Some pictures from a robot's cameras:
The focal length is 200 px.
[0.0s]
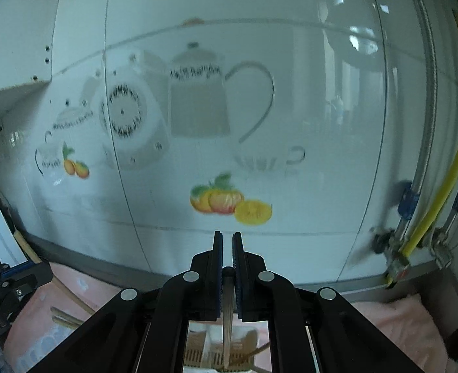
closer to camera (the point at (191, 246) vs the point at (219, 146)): The point at (219, 146)
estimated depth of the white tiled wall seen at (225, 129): 201 millimetres
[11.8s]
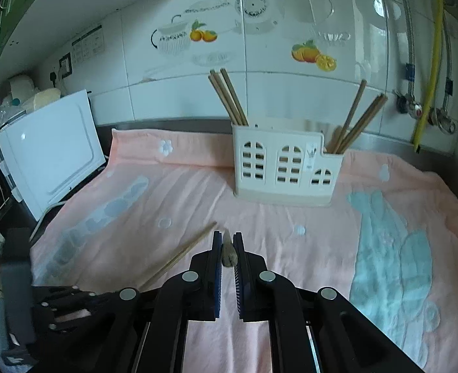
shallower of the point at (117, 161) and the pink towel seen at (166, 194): The pink towel seen at (166, 194)
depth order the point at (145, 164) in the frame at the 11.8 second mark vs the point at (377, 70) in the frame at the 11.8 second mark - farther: The point at (145, 164) in the frame at the 11.8 second mark
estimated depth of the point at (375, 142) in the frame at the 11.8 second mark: 364 millimetres
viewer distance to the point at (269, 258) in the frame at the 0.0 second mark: 273 millimetres
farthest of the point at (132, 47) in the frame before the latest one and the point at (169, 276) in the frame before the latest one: The point at (169, 276) in the frame before the latest one
